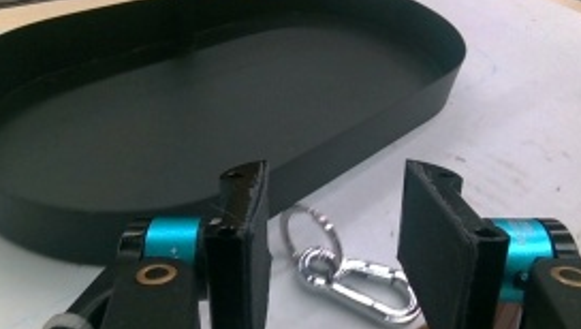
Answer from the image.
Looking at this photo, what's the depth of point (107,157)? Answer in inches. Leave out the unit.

8.5

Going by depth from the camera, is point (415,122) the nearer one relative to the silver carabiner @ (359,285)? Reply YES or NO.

NO

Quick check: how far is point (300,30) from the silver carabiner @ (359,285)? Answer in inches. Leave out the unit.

8.8

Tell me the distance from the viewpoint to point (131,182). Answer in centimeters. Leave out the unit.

20.4

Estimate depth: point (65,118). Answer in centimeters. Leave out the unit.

23.3

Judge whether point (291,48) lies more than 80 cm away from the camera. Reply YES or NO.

NO

